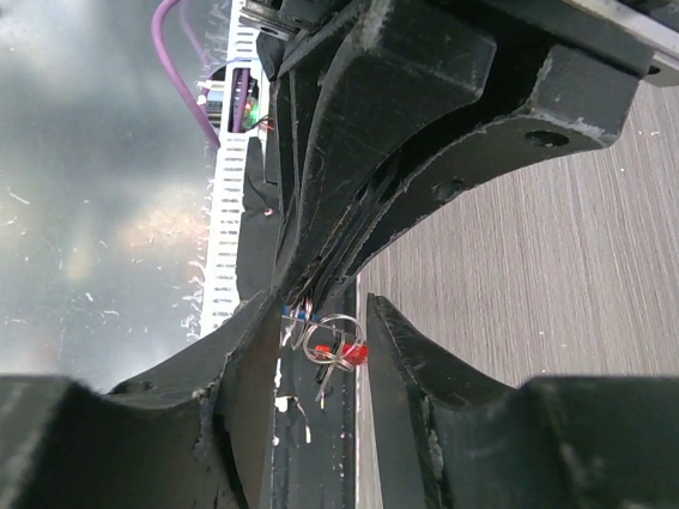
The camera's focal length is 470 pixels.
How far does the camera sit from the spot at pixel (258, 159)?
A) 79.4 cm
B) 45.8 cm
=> B)
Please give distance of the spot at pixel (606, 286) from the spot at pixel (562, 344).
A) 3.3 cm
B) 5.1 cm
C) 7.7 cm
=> C)
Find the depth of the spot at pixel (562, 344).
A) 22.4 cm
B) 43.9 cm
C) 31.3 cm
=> B)
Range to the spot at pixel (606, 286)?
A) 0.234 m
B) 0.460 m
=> B)
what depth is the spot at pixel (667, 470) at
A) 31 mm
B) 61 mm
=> A)
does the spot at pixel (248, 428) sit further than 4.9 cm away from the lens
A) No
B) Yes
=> B)
